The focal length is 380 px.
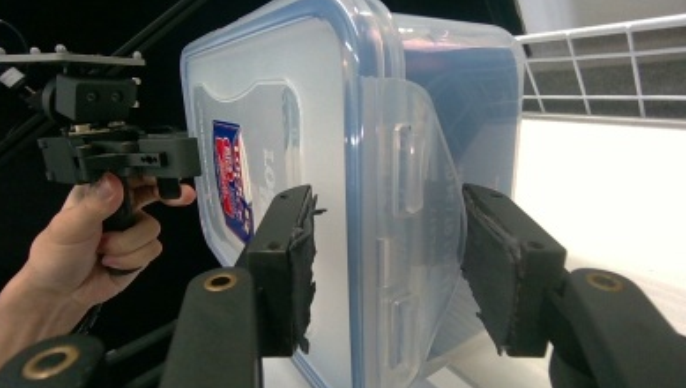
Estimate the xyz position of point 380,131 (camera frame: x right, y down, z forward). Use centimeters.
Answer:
(0.8, -1.4, 8.3)

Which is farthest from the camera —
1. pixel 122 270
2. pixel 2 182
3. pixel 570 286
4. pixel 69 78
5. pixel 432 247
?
pixel 2 182

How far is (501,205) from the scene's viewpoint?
0.09 m

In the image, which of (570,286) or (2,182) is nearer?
(570,286)

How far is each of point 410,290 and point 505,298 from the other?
0.083 ft

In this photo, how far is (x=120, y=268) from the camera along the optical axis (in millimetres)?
297

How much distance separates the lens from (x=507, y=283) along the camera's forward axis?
7.5 centimetres

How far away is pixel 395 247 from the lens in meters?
0.09

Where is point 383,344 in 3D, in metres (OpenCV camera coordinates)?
(0.010, 0.038, 0.095)

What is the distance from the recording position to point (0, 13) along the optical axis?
0.90m

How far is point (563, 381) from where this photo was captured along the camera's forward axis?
6.5 cm

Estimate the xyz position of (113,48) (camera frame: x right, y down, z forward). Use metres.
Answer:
(-0.600, -0.381, 1.014)

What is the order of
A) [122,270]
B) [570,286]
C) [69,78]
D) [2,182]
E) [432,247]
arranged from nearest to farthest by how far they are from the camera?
[570,286] < [432,247] < [69,78] < [122,270] < [2,182]

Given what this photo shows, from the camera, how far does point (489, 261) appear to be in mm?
82

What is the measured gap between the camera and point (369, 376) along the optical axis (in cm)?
9.5

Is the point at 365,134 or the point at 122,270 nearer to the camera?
the point at 365,134

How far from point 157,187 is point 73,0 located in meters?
0.97

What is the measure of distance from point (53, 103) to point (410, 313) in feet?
0.95

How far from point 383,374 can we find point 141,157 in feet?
0.66

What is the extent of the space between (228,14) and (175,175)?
1.06 meters

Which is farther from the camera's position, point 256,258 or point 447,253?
point 447,253

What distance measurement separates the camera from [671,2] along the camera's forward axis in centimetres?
123.7

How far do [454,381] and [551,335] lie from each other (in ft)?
0.97
